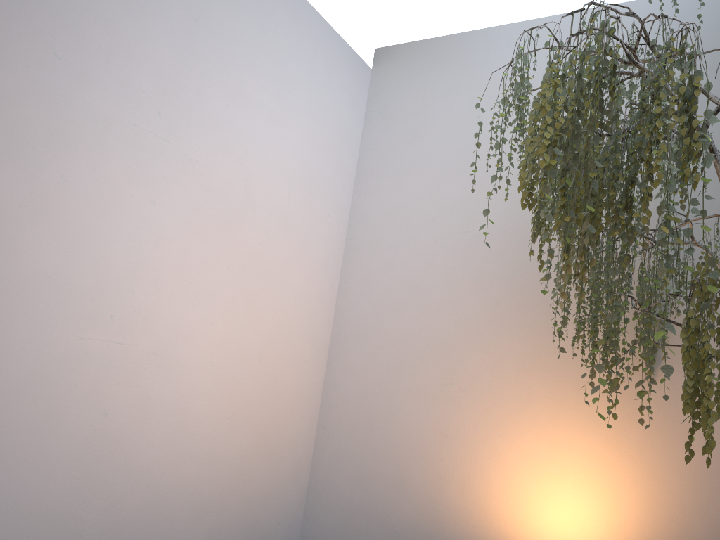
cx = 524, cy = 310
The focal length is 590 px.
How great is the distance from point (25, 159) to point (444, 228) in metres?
1.91

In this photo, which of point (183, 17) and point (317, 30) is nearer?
point (183, 17)

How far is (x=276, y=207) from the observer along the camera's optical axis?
10.3 ft

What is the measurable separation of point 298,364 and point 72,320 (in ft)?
4.02

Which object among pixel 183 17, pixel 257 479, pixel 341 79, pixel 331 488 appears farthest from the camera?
pixel 341 79

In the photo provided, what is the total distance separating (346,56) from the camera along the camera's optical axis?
369 centimetres

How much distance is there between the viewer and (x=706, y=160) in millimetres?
1459

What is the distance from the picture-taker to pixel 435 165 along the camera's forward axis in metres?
3.60

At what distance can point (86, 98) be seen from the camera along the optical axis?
2216 mm

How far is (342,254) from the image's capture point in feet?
12.0

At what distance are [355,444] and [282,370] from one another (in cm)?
58

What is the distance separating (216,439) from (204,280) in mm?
751

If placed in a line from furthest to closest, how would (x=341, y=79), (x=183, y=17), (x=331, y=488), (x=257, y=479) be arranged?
(x=341, y=79)
(x=331, y=488)
(x=257, y=479)
(x=183, y=17)

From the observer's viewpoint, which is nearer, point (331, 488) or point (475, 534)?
point (475, 534)

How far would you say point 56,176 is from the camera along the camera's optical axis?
2.12 m

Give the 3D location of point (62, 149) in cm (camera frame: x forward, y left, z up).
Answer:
(214, 169, 58)

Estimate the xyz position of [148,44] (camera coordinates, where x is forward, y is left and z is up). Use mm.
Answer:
(2444, 1586, 1097)

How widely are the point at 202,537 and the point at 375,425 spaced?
0.96 meters

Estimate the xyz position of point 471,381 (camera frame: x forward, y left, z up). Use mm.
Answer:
(3196, 290, -386)

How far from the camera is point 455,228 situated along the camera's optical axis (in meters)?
3.45

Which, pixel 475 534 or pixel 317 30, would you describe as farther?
pixel 317 30

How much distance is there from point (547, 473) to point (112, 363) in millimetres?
1944

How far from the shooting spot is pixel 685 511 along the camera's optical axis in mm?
2701
